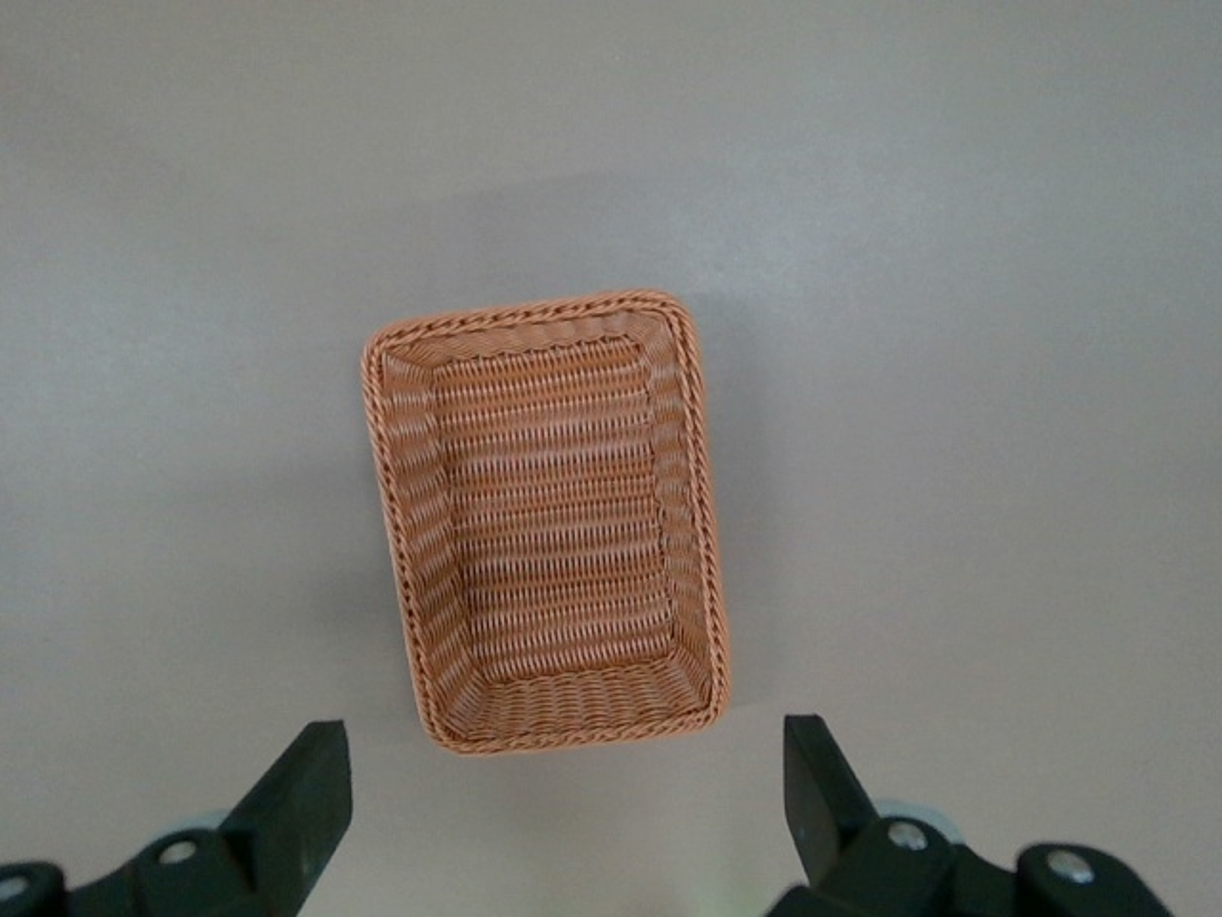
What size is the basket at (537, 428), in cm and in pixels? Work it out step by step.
Physical span ≈ 34.1 cm
Edges: (522, 306), (580, 743)
Apparent span = √((580 - 522)² + (743 - 306)²) = 441 px
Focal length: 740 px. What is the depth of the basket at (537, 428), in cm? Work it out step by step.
Distance = focal length × physical span / apparent span = 740 × 34.1 / 441 = 57.2 cm
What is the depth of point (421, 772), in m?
0.654
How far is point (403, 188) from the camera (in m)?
0.572
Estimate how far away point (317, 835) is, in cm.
13.3
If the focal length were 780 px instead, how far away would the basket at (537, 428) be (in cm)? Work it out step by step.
Distance = focal length × physical span / apparent span = 780 × 34.1 / 441 = 60.3 cm
